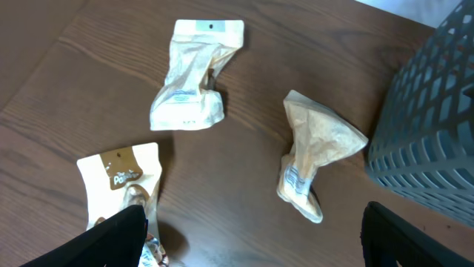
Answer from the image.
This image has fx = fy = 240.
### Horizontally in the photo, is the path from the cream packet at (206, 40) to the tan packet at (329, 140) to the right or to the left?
right

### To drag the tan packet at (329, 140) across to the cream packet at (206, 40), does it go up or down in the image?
up

